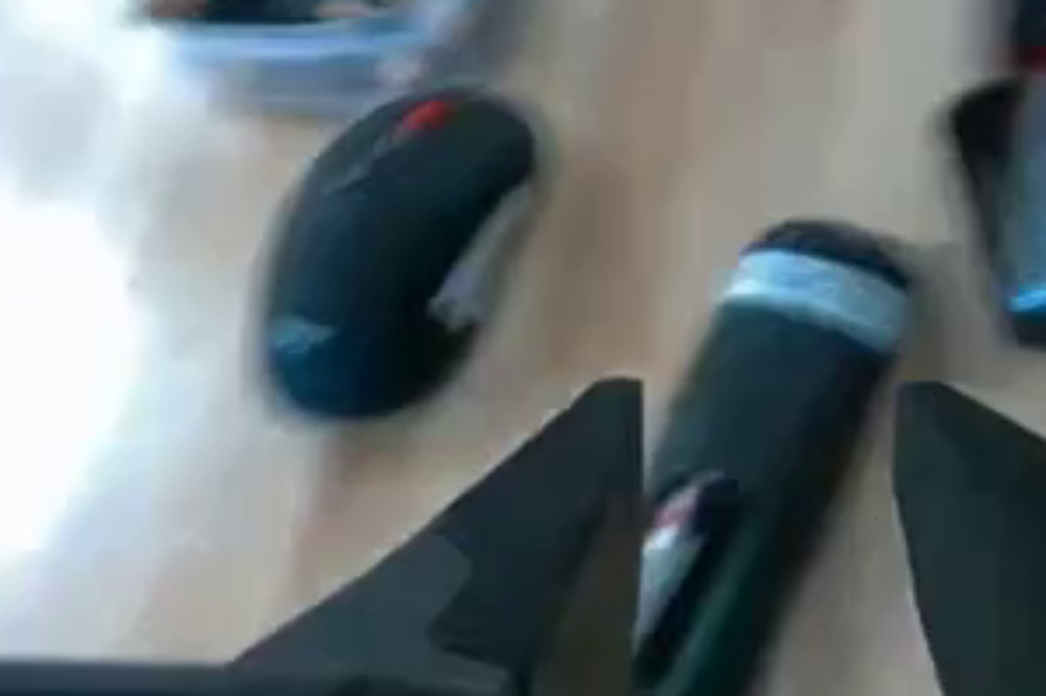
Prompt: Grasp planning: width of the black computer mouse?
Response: 2 inches

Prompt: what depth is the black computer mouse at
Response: 12 inches

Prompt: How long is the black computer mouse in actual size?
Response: 4 inches

